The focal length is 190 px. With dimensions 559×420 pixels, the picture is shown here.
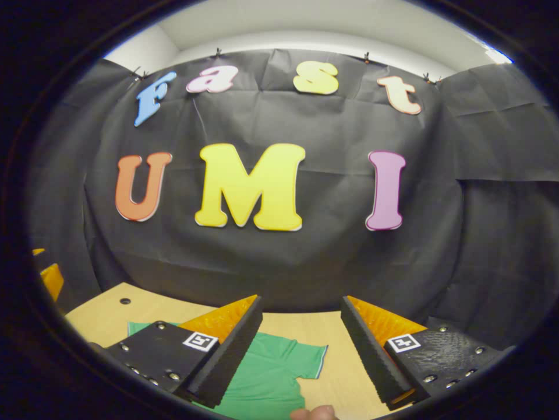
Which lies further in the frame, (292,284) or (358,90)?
(358,90)

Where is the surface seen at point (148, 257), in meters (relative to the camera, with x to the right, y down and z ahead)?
(-0.519, 0.200, 0.571)

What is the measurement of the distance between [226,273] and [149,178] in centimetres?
49.5

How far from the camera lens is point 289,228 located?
1.898ft

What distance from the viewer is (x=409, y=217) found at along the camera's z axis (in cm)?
57.5

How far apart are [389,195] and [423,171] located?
23.0 cm

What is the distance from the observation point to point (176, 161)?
0.58m

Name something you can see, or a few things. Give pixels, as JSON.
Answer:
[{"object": "shirt", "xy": [272, 373]}, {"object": "table", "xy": [103, 312]}]

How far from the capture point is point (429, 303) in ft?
1.73

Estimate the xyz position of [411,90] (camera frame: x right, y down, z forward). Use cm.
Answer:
(68.2, -75.9, 61.0)

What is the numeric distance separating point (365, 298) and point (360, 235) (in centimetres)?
29.4

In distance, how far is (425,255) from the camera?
551 millimetres

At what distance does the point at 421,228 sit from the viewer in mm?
568

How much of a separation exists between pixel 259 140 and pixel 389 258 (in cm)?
66.6

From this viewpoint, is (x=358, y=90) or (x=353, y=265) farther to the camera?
(x=358, y=90)

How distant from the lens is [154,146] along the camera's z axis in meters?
0.58

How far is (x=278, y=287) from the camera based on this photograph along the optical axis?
57.5cm
